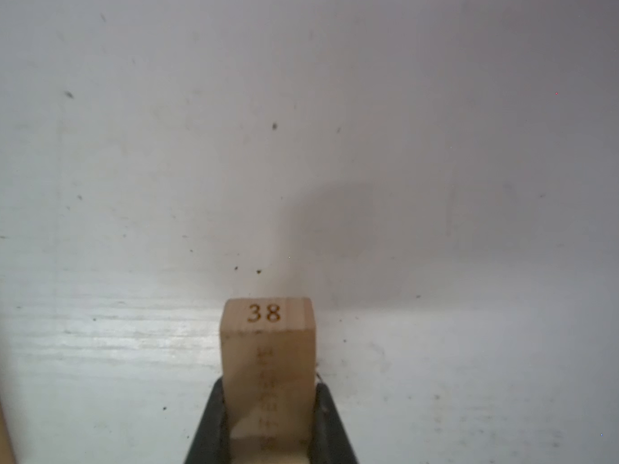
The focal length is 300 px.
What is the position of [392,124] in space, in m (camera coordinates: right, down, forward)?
(0.027, -0.034, 0.107)

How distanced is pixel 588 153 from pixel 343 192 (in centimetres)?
8.8

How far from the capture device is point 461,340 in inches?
5.30

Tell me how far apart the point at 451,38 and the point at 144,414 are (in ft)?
0.57

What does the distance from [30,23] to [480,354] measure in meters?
0.20

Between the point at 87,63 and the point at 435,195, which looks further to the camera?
the point at 435,195

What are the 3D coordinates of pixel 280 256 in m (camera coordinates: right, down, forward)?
(-0.011, 0.009, 0.112)

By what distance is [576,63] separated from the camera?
0.11 m

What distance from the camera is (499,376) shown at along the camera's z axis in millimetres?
142

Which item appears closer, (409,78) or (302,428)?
(302,428)

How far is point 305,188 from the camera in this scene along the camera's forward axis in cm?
10.7

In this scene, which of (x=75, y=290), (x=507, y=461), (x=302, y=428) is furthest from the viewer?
(x=507, y=461)

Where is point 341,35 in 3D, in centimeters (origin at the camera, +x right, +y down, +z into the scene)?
(0.9, -5.8, 9.7)

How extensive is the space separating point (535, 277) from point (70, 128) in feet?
0.58

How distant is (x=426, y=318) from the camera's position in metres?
0.13

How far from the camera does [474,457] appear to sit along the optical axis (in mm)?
153

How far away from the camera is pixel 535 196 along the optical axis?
123 millimetres

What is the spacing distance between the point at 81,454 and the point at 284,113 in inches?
6.16

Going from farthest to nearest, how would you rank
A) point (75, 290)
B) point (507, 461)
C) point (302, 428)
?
point (507, 461) > point (75, 290) > point (302, 428)

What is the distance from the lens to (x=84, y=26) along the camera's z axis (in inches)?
3.26

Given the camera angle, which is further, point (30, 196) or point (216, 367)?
point (216, 367)

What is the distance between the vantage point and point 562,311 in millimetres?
137

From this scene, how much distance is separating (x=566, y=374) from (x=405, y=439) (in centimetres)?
7.3
